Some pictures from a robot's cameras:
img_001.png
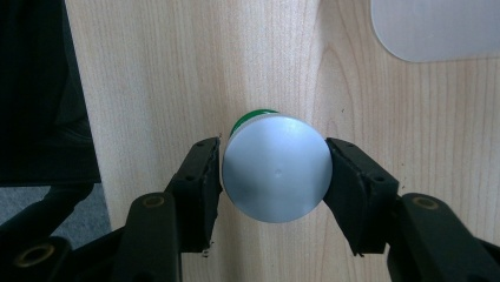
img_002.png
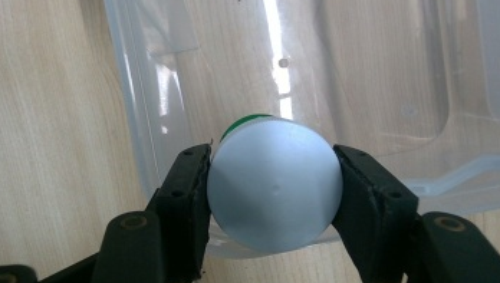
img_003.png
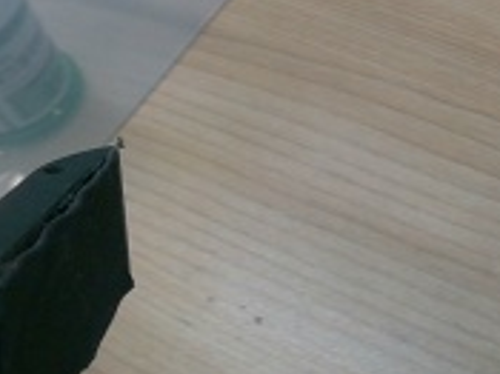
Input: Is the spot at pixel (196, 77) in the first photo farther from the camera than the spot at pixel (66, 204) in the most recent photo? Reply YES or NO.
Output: YES
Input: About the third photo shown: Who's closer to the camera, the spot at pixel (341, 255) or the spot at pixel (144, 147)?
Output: the spot at pixel (341, 255)
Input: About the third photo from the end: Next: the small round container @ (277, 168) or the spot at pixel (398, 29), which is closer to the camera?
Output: the small round container @ (277, 168)
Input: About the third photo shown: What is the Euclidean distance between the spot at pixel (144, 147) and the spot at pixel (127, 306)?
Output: 5.1 centimetres
